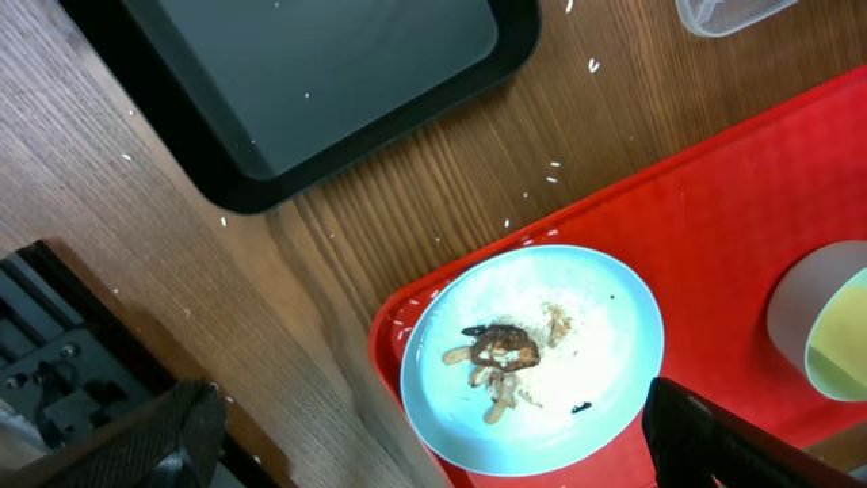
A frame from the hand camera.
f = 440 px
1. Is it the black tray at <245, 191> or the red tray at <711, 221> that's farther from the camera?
the red tray
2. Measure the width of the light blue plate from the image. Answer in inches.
7.2 inches
